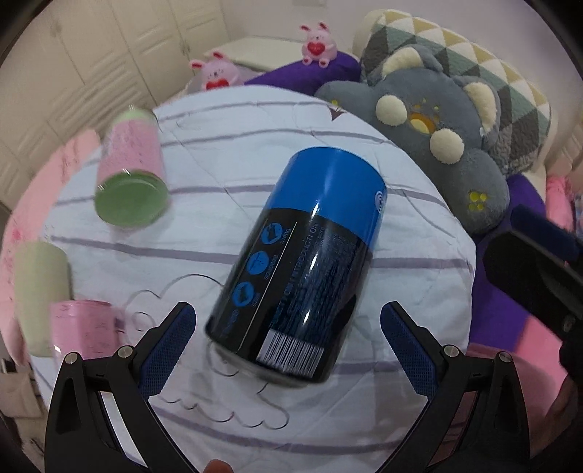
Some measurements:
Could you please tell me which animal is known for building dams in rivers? The beaver.
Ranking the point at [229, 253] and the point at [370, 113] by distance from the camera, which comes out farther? the point at [370, 113]
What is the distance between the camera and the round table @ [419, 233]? 14.6 cm
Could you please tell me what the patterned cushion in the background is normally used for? It is normally used to make sitting or leaning back more comfortable.
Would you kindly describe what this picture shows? A blue and black cylindrical container lies on a light patterned table between dark gripper fingers, with pink and green items to the left and plush toys behind it.
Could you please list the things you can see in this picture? I can see a blue and black container, some pink and green items, a patterned table, plush toys, a cushion and parts of a dark gripper.
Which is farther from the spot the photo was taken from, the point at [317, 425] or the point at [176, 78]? the point at [176, 78]
